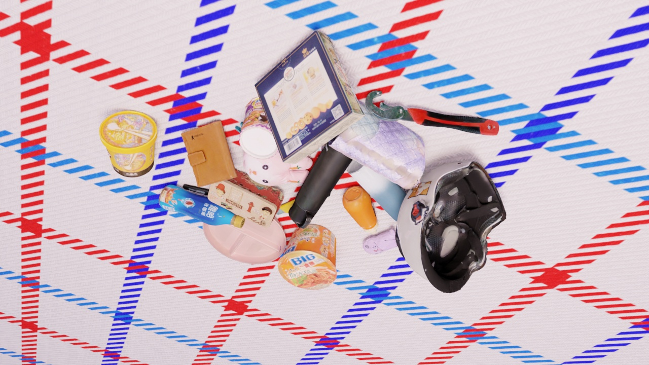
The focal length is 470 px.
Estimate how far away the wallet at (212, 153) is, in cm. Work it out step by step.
Edges: (201, 125), (217, 182)
True size across the line of sight: about 13.3 cm
Apparent size = sqrt((217 - 201)^2 + (182 - 125)^2) = 59 px
Depth = focal length * true size / apparent size = 470 * 13.3 / 59 = 105.9 cm
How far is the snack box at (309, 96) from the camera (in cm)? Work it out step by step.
Edges: (317, 30), (285, 162)
True size across the line of sight: about 25.4 cm
Apparent size = sqrt((317 - 285)^2 + (162 - 30)^2) = 136 px
Depth = focal length * true size / apparent size = 470 * 25.4 / 136 = 87.8 cm
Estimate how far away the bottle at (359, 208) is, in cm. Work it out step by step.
Edges: (346, 189), (377, 225)
True size across the line of sight: about 11.3 cm
Apparent size = sqrt((377 - 346)^2 + (225 - 189)^2) = 48 px
Depth = focal length * true size / apparent size = 470 * 11.3 / 48 = 110.6 cm
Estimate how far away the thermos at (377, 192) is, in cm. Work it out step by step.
Edges: (353, 160), (400, 207)
True size across the line of sight: about 15.1 cm
Apparent size = sqrt((400 - 353)^2 + (207 - 160)^2) = 66 px
Depth = focal length * true size / apparent size = 470 * 15.1 / 66 = 107.5 cm
